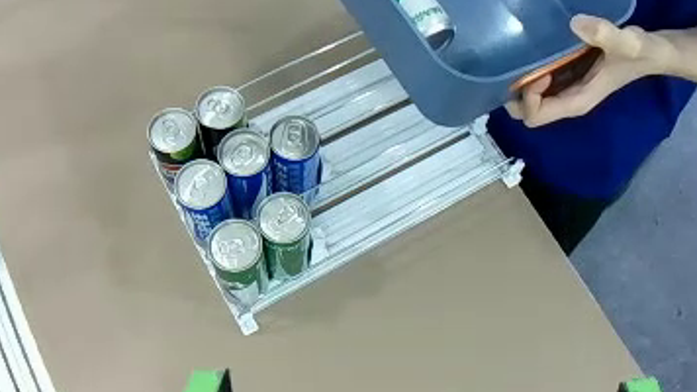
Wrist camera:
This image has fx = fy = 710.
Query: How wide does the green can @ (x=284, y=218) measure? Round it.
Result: 5 cm
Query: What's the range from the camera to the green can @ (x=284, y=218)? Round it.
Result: 66 cm
